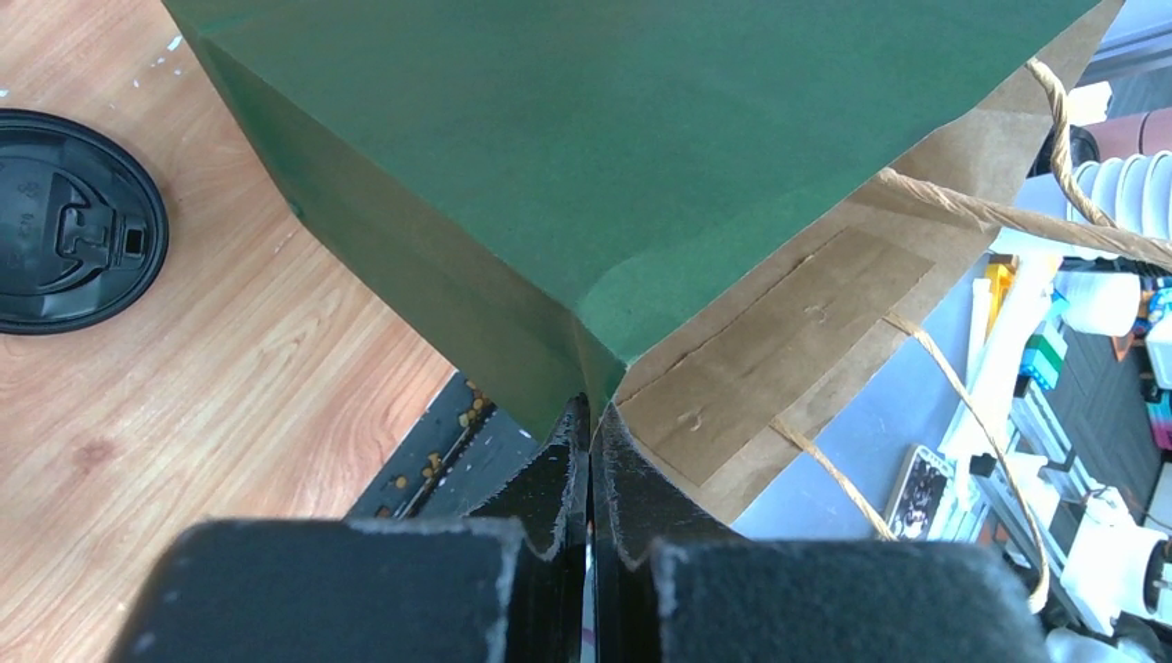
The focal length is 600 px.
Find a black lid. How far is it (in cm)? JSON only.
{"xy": [83, 214], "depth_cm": 25.8}
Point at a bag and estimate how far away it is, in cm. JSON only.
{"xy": [554, 165], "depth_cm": 12.4}
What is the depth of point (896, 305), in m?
0.226
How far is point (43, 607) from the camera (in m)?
0.270
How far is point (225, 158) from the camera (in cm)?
29.6
